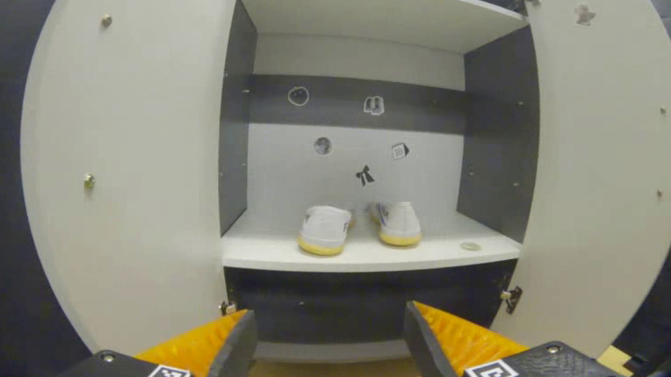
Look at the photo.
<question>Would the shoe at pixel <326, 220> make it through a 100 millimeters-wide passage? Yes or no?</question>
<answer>yes</answer>
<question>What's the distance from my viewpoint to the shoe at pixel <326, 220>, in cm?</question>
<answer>The depth is 41.9 centimeters.</answer>
